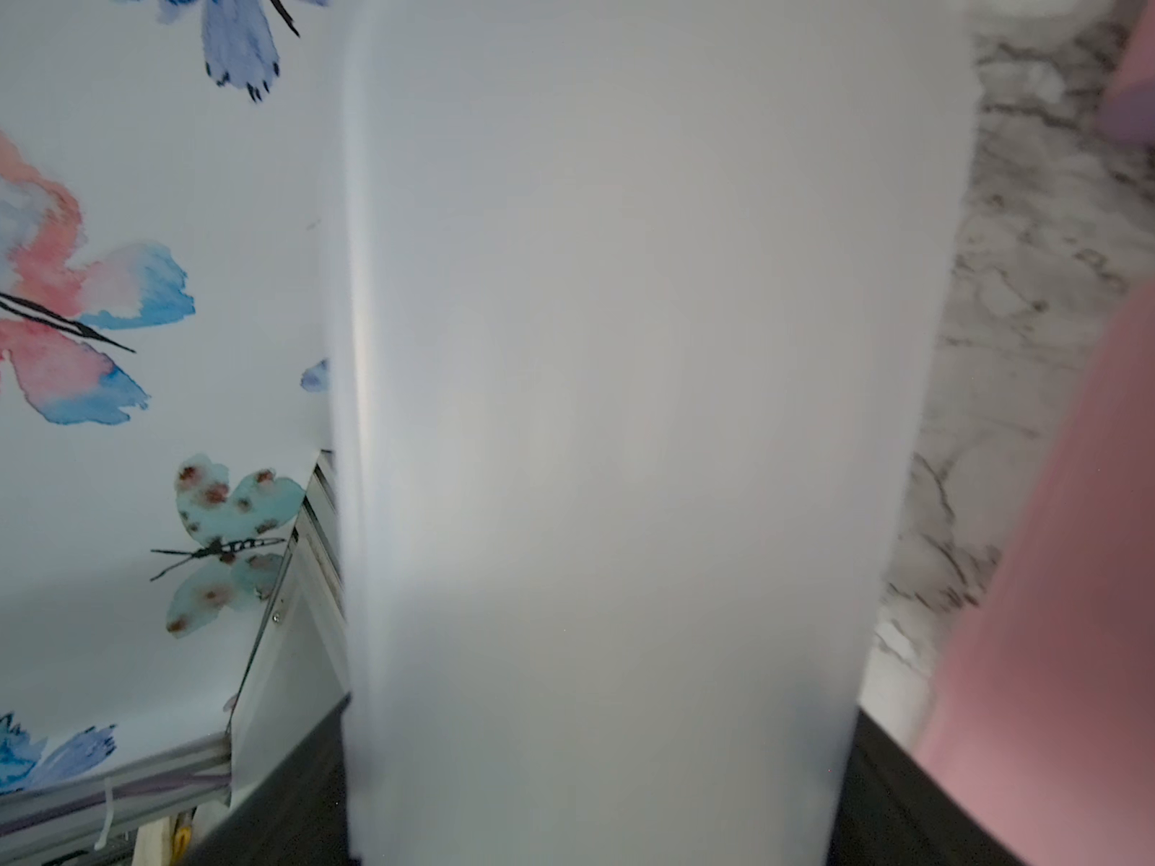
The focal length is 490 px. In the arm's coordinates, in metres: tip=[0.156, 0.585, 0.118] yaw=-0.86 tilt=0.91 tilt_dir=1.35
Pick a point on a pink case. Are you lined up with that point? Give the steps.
Pink case: pixel (1098, 729)
Spot straight below the gripper: (761, 635)
Error right in the image ~ 0.085 m
Error up in the image ~ -0.014 m
Image right, in the arm's axes = (cos(yaw), sin(yaw)) = (cos(-0.86), sin(-0.86)) = (0.652, -0.758)
Image up, in the arm's axes = (-sin(yaw), cos(yaw)) = (0.758, 0.652)
Move = error right * image right + error up * image up = 0.085 * (0.652, -0.758) + (-0.014) * (0.758, 0.652) = (0.045, -0.074) m
New position = tip + move = (0.156, 0.585) + (0.045, -0.074) = (0.201, 0.511) m
Length of the move = sqrt(0.045**2 + (-0.074)**2) = 0.087 m
Lined up (within 0.02 m)? 0.087 >= 0.02, so no
